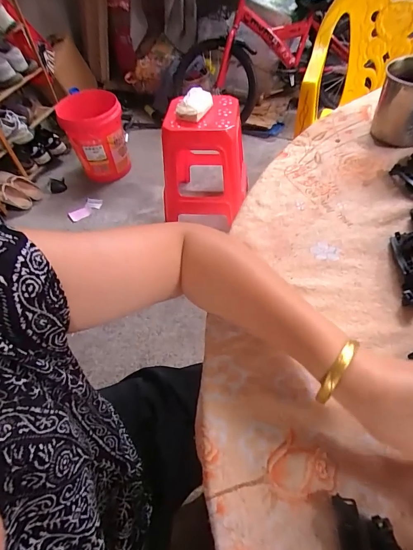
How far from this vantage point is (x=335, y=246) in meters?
0.387

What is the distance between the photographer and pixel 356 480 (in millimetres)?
254

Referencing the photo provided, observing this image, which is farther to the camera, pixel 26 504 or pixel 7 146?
pixel 7 146

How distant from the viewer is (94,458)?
0.338 m

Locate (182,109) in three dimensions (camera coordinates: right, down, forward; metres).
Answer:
(-0.085, -0.583, 1.143)

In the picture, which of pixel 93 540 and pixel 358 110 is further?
pixel 358 110

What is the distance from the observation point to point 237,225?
1.399 ft

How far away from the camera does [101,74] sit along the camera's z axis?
5.772ft

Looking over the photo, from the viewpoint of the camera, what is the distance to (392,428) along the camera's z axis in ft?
0.705

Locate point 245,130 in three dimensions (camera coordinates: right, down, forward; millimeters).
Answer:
(232, -848, 1916)

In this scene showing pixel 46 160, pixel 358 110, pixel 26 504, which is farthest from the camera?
pixel 46 160

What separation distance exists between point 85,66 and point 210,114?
38.31 inches

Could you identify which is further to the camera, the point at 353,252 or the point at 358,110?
the point at 358,110

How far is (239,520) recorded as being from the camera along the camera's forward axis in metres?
0.246

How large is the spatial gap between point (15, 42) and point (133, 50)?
0.587m

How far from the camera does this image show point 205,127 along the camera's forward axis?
1.148 meters

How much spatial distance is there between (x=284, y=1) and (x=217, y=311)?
2067 mm

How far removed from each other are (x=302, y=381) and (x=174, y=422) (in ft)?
0.947

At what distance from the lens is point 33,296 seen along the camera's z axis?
0.758 feet

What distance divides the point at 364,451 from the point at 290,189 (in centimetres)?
32.9

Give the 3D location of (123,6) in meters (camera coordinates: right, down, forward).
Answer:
(-0.372, -1.207, 1.465)

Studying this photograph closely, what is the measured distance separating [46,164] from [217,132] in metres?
0.962

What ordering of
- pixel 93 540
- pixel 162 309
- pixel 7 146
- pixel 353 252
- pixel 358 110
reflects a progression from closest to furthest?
pixel 93 540 → pixel 353 252 → pixel 358 110 → pixel 162 309 → pixel 7 146
